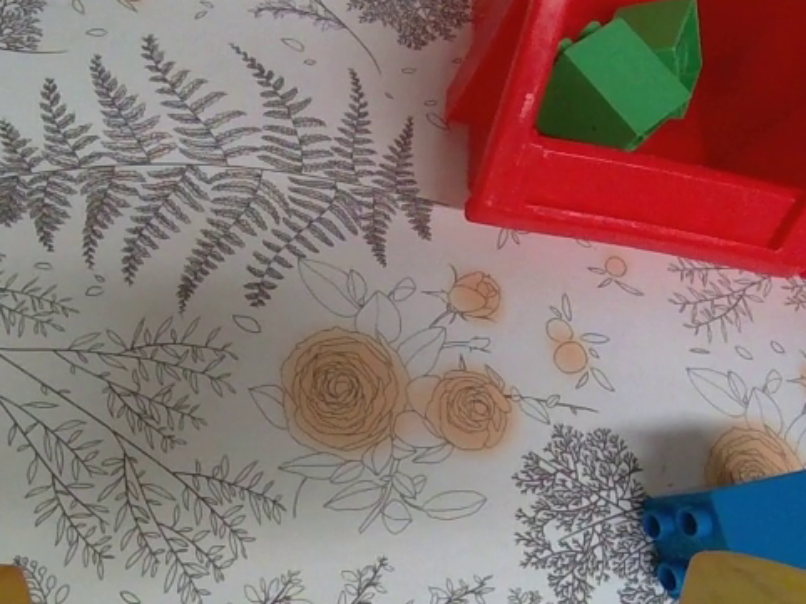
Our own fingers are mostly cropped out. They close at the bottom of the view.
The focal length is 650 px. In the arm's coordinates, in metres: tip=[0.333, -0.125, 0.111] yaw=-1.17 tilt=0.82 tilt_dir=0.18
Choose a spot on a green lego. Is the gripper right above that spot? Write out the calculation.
Green lego: at (611, 92)
Going straight down, the gripper lands at: (275, 590)
Offset right in the picture ≈ 0.104 m
Offset up in the picture ≈ 0.155 m
Picture right, in the arm's axes = (cos(yaw), sin(yaw)) = (cos(-1.17), sin(-1.17)) = (0.390, -0.921)
Picture up, in the arm's axes = (-sin(yaw), cos(yaw)) = (0.921, 0.390)
Move = offset right * picture right + offset up * picture up = 0.104 * (0.390, -0.921) + 0.155 * (0.921, 0.390) = (0.183, -0.035) m
New position = tip + move = (0.333, -0.125) + (0.183, -0.035) = (0.516, -0.160) m
Length of the move = sqrt(0.183^2 + (-0.035)^2) = 0.186 m
Lined up (within 0.02 m)? 0.186 >= 0.02, so no
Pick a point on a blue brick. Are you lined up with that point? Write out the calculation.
Blue brick: at (775, 519)
Going straight down, the gripper lands at: (275, 590)
Offset right in the picture ≈ 0.139 m
Offset up in the picture ≈ 0.017 m
Picture right, in the arm's axes = (cos(yaw), sin(yaw)) = (cos(-1.17), sin(-1.17)) = (0.390, -0.921)
Picture up, in the arm's axes = (-sin(yaw), cos(yaw)) = (0.921, 0.390)
Move = offset right * picture right + offset up * picture up = 0.139 * (0.390, -0.921) + 0.017 * (0.921, 0.390) = (0.070, -0.121) m
New position = tip + move = (0.333, -0.125) + (0.070, -0.121) = (0.403, -0.246) m
Length of the move = sqrt(0.070^2 + (-0.121)^2) = 0.140 m
Lined up (within 0.02 m)? 0.140 >= 0.02, so no
